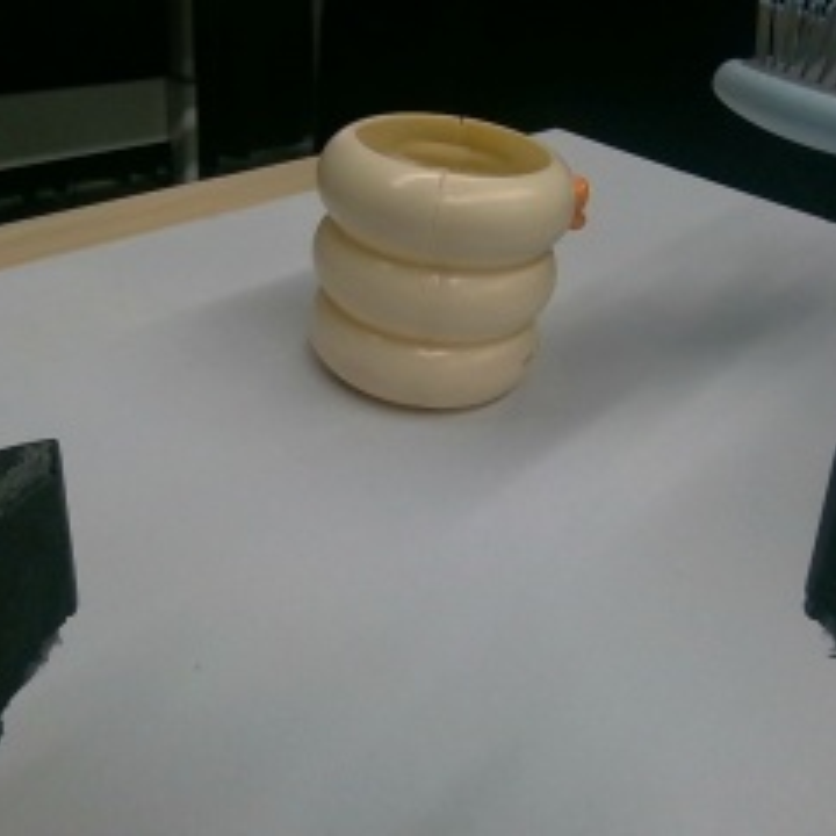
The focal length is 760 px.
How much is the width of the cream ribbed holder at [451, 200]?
3.9 inches
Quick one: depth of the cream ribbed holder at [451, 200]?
10.5 inches
